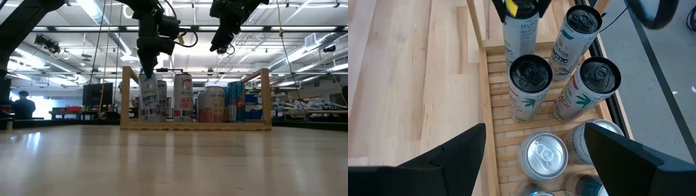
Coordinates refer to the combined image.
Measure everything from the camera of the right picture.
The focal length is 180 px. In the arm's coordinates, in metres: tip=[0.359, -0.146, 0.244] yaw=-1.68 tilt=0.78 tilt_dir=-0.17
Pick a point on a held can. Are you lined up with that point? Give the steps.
Held can: at (530, 81)
Spot straight below the gripper: (522, 155)
Error right in the image ≈ 0.007 m
Error up in the image ≈ 0.082 m
Image right, in the arm's axes = (cos(yaw), sin(yaw)) = (cos(-1.68), sin(-1.68)) = (-0.109, -0.994)
Image up, in the arm's axes = (-sin(yaw), cos(yaw)) = (0.994, -0.109)
Move = error right × image right + error up × image up = 0.007 × (-0.109, -0.994) + 0.082 × (0.994, -0.109) = (0.081, -0.016) m
Target = tip + move = (0.359, -0.146) + (0.081, -0.016) = (0.440, -0.162) m
Length of the move = √(0.081² + (-0.016)²) = 0.083 m
Lined up (within 0.02 m)? 0.083 ≥ 0.02, so no
